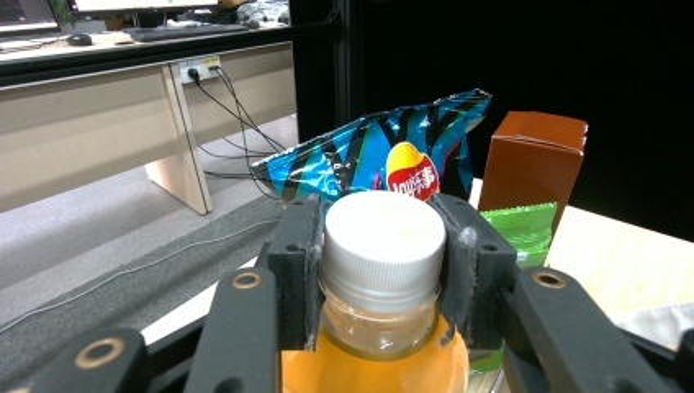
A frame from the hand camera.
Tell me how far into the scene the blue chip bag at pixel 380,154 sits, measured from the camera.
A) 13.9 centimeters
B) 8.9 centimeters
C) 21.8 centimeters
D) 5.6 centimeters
C
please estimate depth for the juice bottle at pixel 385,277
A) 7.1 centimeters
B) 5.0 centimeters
A
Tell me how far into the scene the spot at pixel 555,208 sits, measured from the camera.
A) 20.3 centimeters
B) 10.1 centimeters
A
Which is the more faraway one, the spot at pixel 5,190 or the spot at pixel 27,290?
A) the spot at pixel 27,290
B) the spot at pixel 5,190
A
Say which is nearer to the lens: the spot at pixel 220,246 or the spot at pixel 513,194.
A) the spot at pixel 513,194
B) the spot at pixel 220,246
A
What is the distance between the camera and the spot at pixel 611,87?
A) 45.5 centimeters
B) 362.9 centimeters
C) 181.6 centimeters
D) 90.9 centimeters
D
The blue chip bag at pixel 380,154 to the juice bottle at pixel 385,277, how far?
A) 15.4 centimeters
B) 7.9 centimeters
A
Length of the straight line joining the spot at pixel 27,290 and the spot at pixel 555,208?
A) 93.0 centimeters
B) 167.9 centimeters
B
